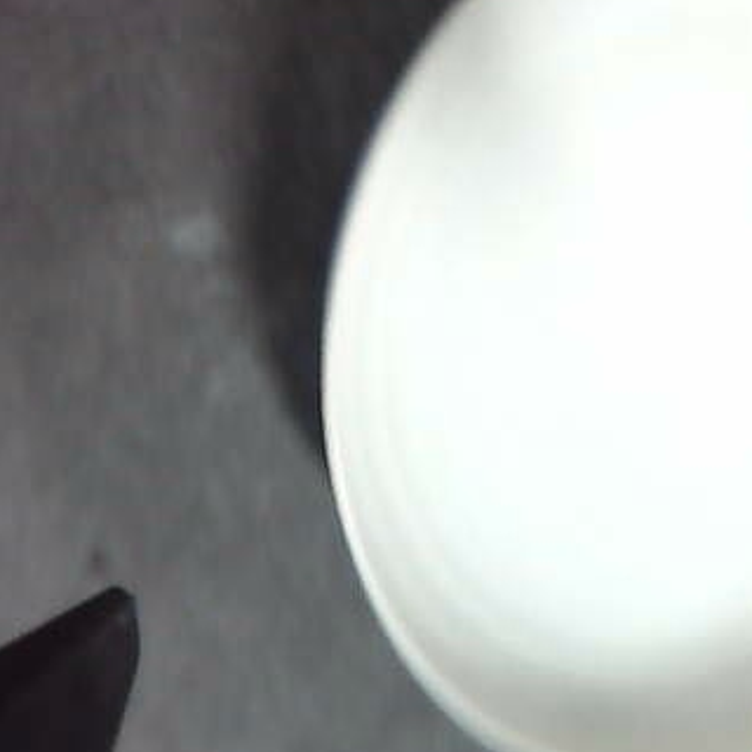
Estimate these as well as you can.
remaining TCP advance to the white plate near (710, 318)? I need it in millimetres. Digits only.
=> 133
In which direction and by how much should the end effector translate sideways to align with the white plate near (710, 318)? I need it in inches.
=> right: 1.6
